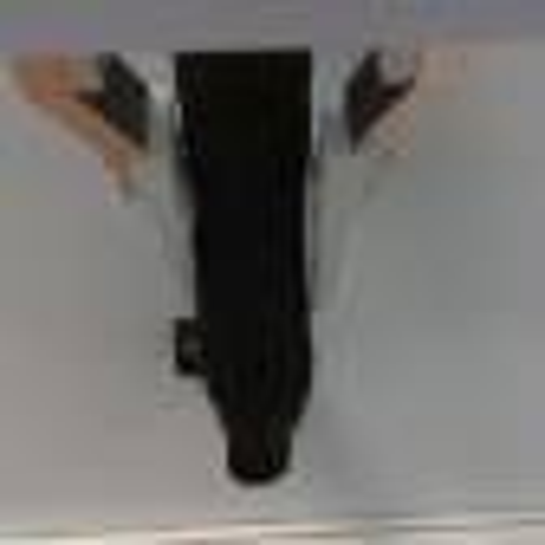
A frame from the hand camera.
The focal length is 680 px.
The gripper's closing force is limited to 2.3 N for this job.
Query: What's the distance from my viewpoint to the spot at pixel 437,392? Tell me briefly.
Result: It's about 44.2 centimeters away.
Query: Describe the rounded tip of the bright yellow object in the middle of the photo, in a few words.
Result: It's black, not yellow; its tip is narrow and rounded.
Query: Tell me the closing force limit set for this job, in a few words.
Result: 2.3 N
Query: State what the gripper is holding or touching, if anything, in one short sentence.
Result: The gripper's fingers are on either side of a long dark object and seem to be touching it.
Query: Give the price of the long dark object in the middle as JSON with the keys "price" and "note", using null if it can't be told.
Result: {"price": null, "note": "The price can't be told from the photo."}
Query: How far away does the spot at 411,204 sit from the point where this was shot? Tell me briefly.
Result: It's roughly 39.0 centimeters from the lens.
